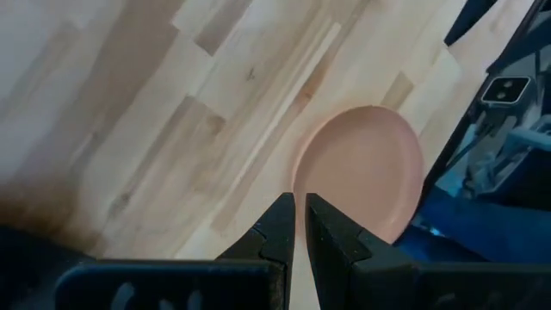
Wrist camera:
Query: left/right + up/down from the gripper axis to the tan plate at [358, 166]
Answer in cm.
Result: Move 8.7 centimeters right and 7.0 centimeters down.
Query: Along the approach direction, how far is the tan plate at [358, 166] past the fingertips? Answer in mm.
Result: Approx. 217 millimeters.
